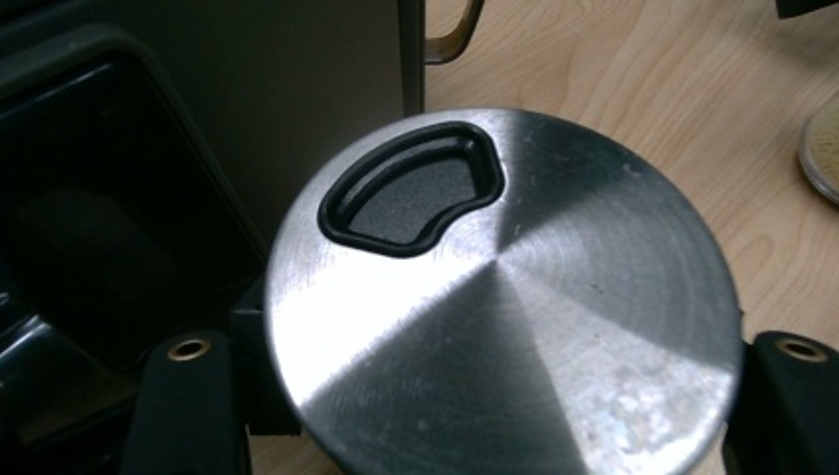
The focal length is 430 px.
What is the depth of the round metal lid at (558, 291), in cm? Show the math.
Actual size: about 7.7 cm
Endpoints: (266, 291), (735, 291)
Size in pixels = 735 - 266 = 469 px
Depth = focal length * actual size / size in pixels = 430 * 7.7 / 469 = 7.1 cm
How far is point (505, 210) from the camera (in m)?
0.077
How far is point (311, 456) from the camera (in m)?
0.140
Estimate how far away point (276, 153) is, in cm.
11.1
